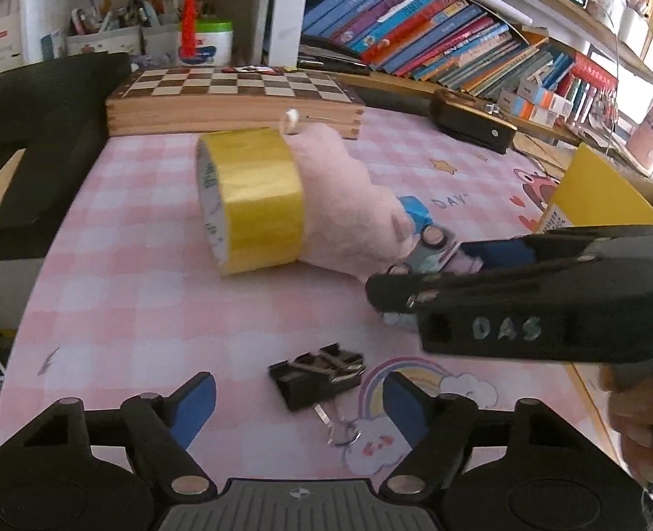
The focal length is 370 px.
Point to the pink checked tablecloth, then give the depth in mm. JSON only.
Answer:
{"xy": [139, 309], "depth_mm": 192}

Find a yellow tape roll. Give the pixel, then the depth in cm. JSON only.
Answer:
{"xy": [257, 210], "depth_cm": 18.0}

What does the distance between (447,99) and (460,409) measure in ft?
1.676

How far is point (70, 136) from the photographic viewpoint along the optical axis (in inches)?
10.86

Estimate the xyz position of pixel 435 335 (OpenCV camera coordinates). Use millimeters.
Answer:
(35, 22, 112)

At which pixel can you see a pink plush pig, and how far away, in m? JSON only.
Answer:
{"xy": [346, 210], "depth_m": 0.201}

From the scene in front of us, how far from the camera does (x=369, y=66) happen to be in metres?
0.572

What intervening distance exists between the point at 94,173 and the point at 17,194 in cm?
7.8

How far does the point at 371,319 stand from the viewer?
8.70 inches

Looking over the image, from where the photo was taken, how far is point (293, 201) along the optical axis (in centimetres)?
18.9

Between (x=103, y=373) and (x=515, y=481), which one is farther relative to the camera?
(x=103, y=373)

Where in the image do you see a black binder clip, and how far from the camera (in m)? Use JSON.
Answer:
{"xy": [316, 375], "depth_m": 0.167}

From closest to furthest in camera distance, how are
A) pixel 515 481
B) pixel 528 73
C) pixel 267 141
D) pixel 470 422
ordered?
pixel 515 481, pixel 470 422, pixel 267 141, pixel 528 73

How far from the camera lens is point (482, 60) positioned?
592 millimetres

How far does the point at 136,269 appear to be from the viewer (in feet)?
0.700

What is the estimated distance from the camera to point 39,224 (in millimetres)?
220

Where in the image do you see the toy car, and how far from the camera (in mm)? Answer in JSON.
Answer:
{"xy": [429, 254], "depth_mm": 186}

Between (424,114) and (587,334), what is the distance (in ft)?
1.896

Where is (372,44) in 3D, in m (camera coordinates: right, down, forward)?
(0.084, -0.375, 0.543)

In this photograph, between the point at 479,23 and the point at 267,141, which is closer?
the point at 267,141

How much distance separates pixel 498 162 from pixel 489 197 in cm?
14.0

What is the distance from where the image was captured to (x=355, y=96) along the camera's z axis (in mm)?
407
